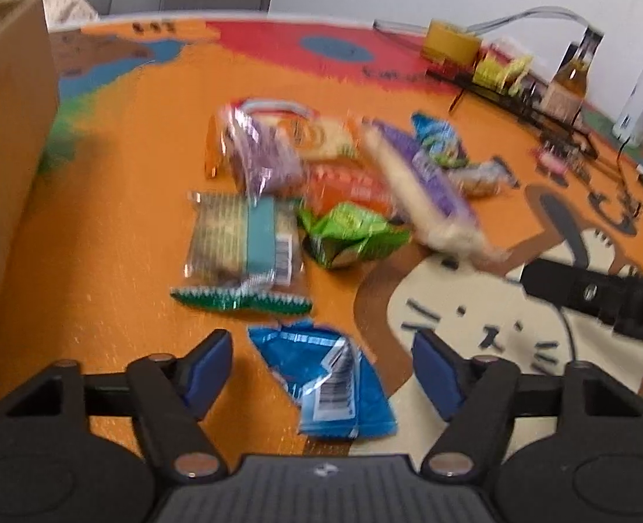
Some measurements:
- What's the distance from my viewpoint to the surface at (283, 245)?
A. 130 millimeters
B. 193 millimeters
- B. 193 millimeters
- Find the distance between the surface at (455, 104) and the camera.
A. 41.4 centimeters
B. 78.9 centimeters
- A. 41.4 centimeters
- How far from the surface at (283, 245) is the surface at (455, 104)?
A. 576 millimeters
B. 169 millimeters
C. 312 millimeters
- C. 312 millimeters
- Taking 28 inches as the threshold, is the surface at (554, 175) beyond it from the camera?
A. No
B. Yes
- A. No
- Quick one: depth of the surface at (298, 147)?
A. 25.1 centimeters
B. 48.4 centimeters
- A. 25.1 centimeters
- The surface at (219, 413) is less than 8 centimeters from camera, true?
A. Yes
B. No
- B. No
